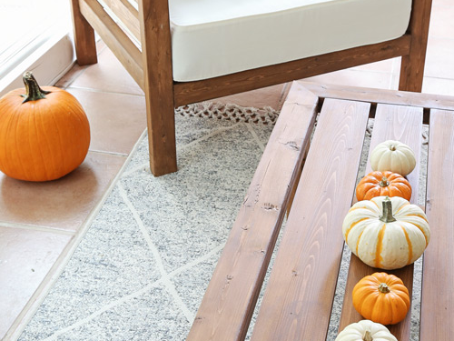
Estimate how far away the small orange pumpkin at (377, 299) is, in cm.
97.8
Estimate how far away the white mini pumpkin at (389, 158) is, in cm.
128.3
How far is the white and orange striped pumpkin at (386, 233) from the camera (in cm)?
107.3
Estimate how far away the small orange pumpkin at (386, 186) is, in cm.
121.7
